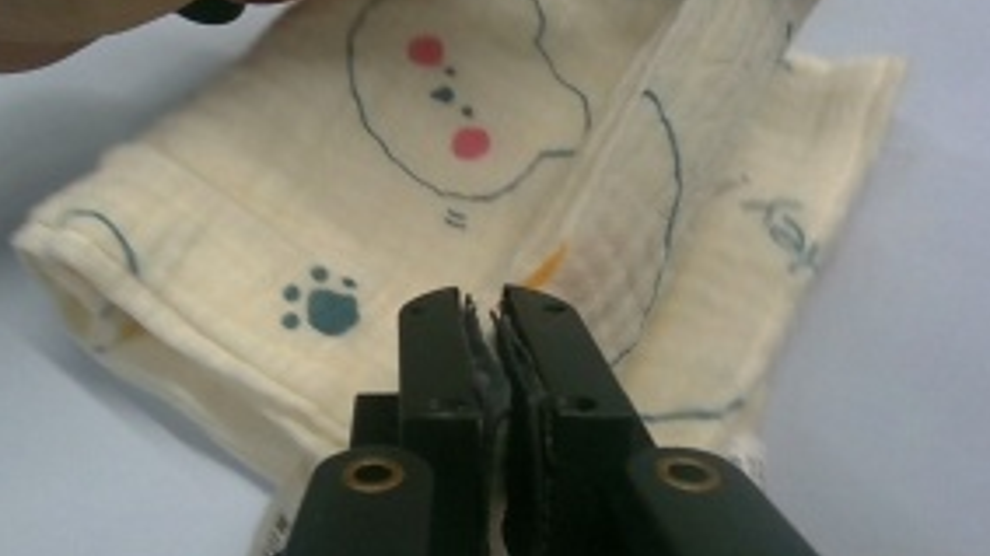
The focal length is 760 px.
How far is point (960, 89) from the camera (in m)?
0.174
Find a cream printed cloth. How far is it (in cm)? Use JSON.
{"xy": [526, 110], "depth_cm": 17.3}
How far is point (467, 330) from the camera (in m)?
0.097
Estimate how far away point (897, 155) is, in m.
0.166
